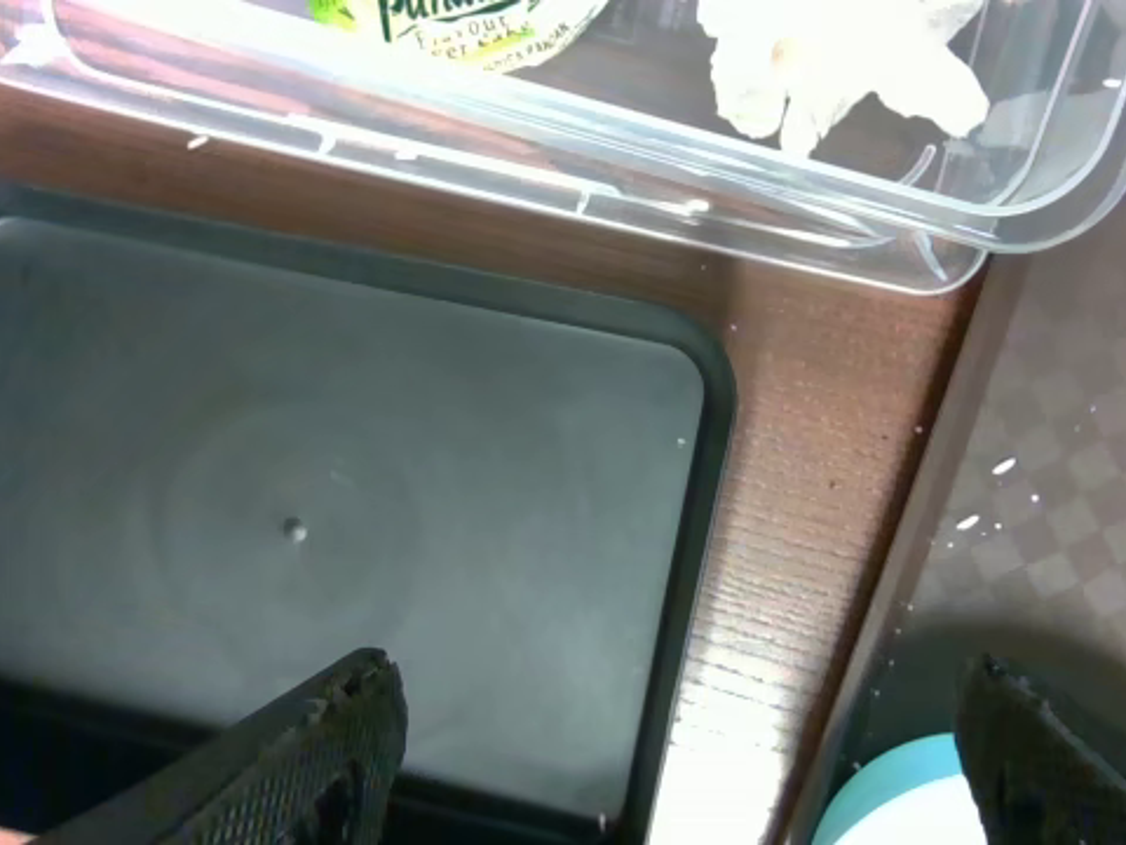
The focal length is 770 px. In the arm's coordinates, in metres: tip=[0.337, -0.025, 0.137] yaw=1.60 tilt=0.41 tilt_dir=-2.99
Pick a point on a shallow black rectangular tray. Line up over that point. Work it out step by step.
Shallow black rectangular tray: at (31, 742)
Going straight down, the gripper lands at: (699, 509)
Error right in the picture ≈ -0.226 m
Error up in the picture ≈ -0.084 m
Picture right, in the arm's axes = (cos(yaw), sin(yaw)) = (cos(1.60), sin(1.60)) = (-0.029, 1.000)
Picture up, in the arm's axes = (-sin(yaw), cos(yaw)) = (-1.000, -0.029)
Move = error right * picture right + error up * picture up = -0.226 * (-0.029, 1.000) + (-0.084) * (-1.000, -0.029) = (0.091, -0.224) m
New position = tip + move = (0.337, -0.025) + (0.091, -0.224) = (0.428, -0.249) m
Length of the move = sqrt(0.091^2 + (-0.224)^2) = 0.242 m
Lined up before the move (within 0.02 m)? 0.242 >= 0.02, so no
